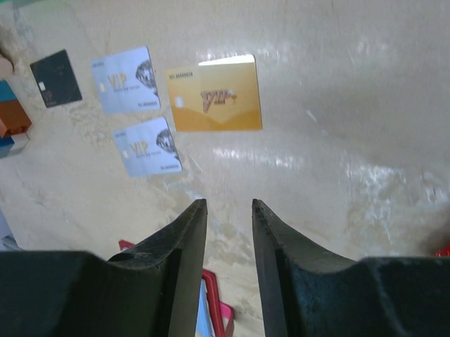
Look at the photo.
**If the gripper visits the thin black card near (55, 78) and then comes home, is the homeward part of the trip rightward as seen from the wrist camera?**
yes

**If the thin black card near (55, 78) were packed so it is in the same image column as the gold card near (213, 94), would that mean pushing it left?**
no

